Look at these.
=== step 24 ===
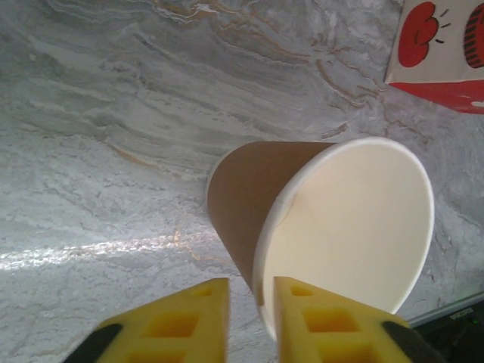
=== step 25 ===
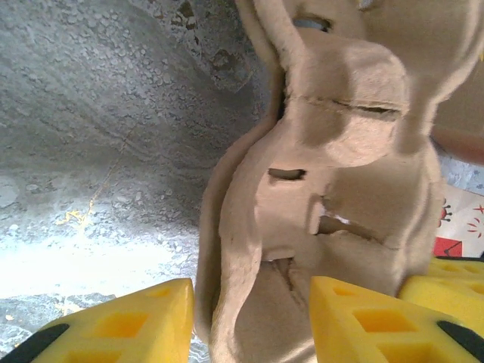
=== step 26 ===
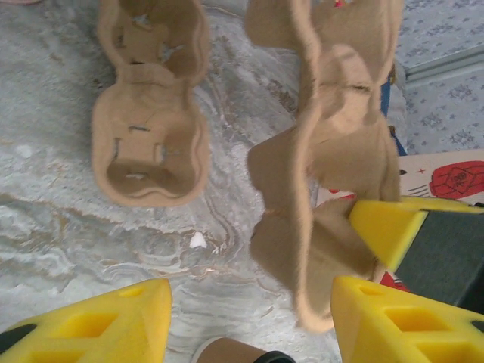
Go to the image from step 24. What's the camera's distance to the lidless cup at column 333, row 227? 0.162 metres.
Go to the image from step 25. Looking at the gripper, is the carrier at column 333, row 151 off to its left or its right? Right.
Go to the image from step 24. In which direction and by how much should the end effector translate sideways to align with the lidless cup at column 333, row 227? 0.046 metres right.
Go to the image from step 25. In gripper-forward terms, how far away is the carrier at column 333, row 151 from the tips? 0.019 metres.
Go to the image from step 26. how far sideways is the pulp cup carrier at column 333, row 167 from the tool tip 0.050 metres right.
